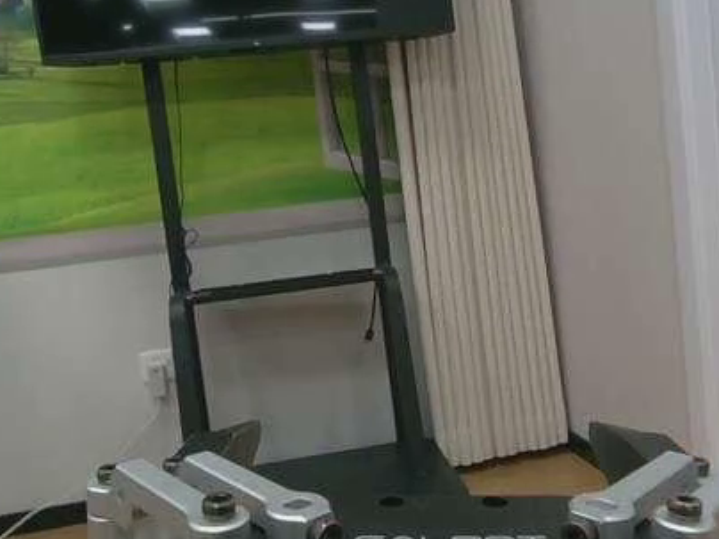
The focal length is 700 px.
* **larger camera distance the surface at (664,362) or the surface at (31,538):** The surface at (31,538).
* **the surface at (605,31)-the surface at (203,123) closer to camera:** The surface at (605,31).
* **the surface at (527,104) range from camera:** 191cm.
